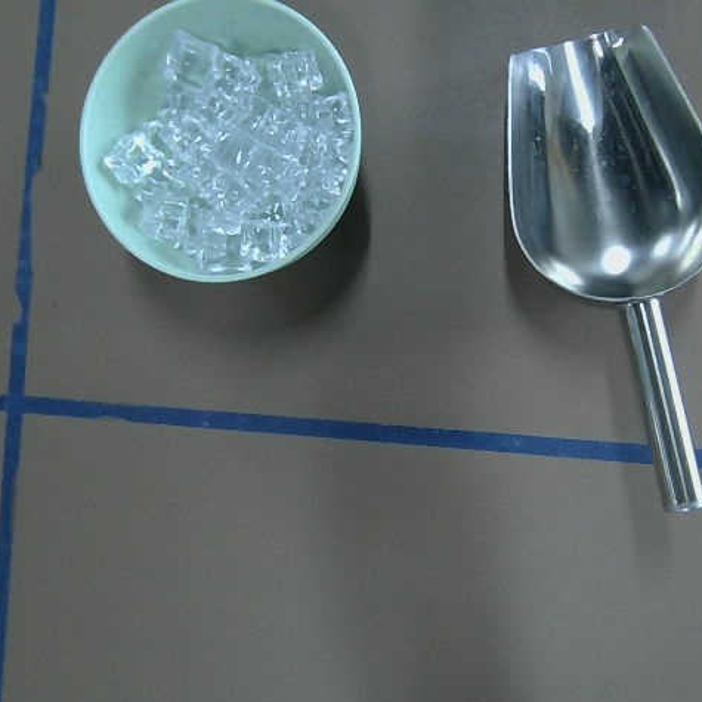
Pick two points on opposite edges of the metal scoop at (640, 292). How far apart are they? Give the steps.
True size: about 23.2 cm
Edges: (580, 41), (692, 509)
Size in the image = sqrt((692 - 580)^2 + (509 - 41)^2) = 481 px
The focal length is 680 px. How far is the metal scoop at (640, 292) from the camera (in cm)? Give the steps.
Distance = focal length * true size / size in the image = 680 * 23.2 / 481 = 32.8 cm
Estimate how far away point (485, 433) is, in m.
0.360
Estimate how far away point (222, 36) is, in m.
0.334
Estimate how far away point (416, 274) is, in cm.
36.4
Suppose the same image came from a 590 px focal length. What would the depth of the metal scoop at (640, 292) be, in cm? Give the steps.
Distance = focal length * true size / size in the image = 590 * 23.2 / 481 = 28.5 cm
